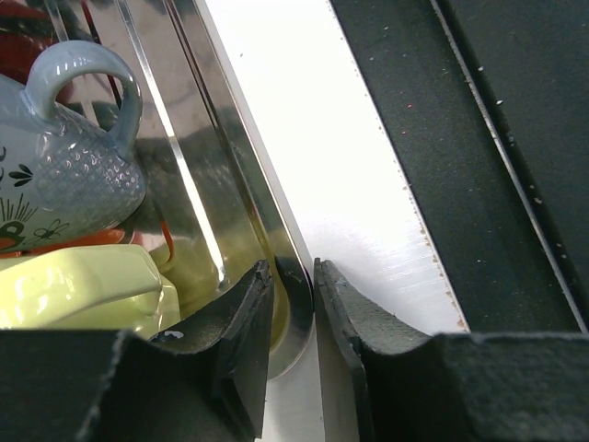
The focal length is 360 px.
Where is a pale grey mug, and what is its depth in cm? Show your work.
Location: (72, 181)
Edges: (73, 40), (73, 239)
Size in the image = 239 − 40 = 199 px
Physical size ≈ 7.2 cm
Depth = focal length × physical size ÷ size in the image = 360 × 7.2 ÷ 199 = 13.0 cm
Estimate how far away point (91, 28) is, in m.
0.190
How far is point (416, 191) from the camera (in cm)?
13.7
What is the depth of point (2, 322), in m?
0.077
